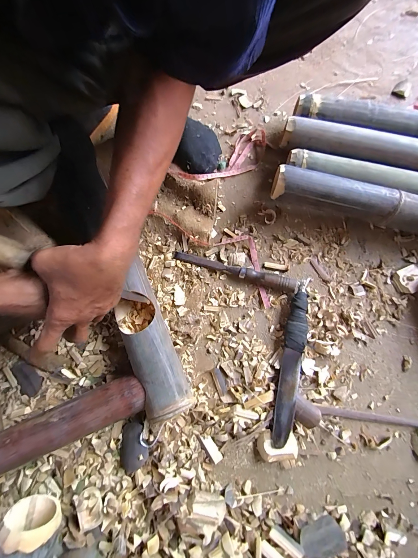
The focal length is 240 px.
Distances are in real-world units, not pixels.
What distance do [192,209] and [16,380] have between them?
1.497 ft

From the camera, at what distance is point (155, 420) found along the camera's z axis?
14.07 inches

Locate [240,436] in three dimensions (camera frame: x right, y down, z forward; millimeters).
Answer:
(53, 260, 400)

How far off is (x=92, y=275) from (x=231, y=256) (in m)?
0.286

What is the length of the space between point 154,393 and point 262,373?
0.619 feet

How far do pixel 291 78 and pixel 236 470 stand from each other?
0.831 meters

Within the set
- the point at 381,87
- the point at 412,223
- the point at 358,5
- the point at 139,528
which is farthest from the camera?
the point at 381,87

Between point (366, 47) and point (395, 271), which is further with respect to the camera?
point (366, 47)

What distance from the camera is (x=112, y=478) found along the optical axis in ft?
1.272

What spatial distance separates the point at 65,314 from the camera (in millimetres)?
275

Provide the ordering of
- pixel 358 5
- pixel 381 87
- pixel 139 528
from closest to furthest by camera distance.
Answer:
pixel 358 5 → pixel 139 528 → pixel 381 87

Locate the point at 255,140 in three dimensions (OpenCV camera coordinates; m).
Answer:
(0.104, -0.312, 0.544)

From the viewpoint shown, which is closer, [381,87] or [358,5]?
[358,5]

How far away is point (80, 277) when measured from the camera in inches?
9.97

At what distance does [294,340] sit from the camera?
1.393 feet

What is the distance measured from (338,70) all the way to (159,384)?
794 mm

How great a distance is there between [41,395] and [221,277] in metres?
0.385

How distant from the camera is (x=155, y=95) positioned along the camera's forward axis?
0.819ft

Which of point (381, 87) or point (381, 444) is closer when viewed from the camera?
point (381, 444)

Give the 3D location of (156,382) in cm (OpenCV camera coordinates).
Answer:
(-8.0, 15.6, 36.4)

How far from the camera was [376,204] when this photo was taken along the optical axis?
407 mm

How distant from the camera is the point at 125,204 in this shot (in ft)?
0.846

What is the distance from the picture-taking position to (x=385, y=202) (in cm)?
40.6
